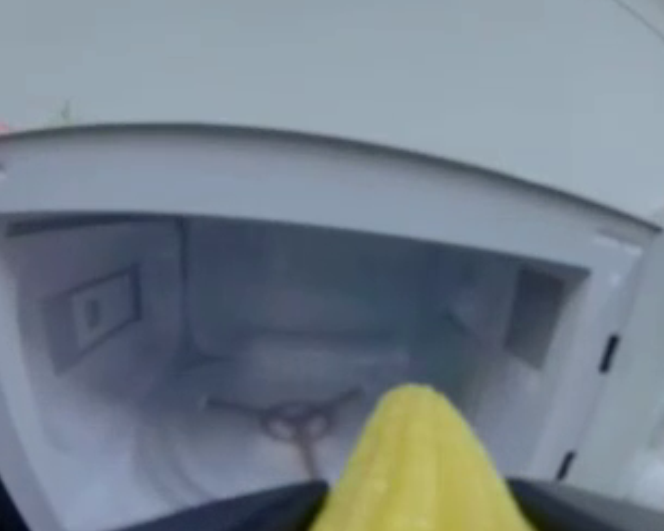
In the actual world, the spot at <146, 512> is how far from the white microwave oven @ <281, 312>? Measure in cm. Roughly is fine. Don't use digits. twenty-six centimetres
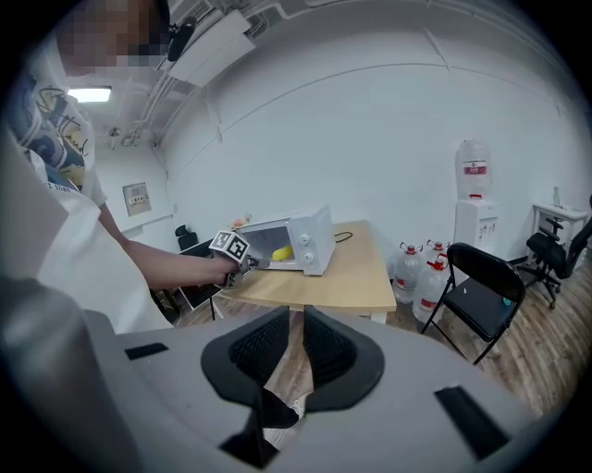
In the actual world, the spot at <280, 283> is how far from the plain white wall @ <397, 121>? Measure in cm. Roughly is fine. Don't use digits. one hundred forty-nine centimetres
